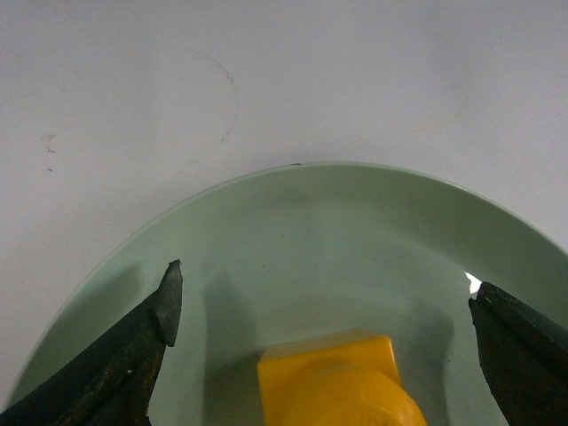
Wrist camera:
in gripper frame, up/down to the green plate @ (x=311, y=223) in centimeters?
Up 1 centimeter.
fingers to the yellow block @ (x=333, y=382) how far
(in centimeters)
3 centimeters.
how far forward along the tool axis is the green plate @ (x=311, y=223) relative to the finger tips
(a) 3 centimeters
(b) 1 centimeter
a
